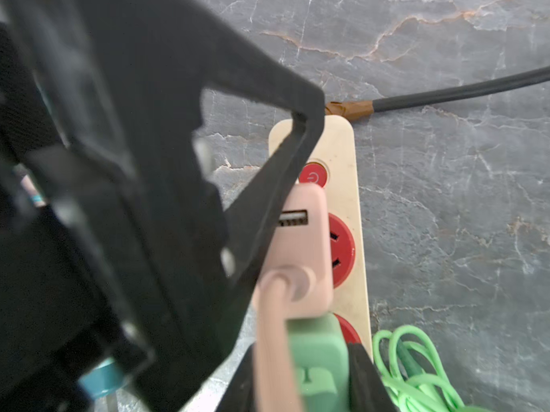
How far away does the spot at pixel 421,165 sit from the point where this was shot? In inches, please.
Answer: The camera is 6.0 in from the spot at pixel 421,165.
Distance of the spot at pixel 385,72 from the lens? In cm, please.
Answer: Depth: 16.7 cm.
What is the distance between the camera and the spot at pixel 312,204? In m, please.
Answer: Its depth is about 0.085 m.
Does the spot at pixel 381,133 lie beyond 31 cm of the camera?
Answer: No.
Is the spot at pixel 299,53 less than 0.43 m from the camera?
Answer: Yes.
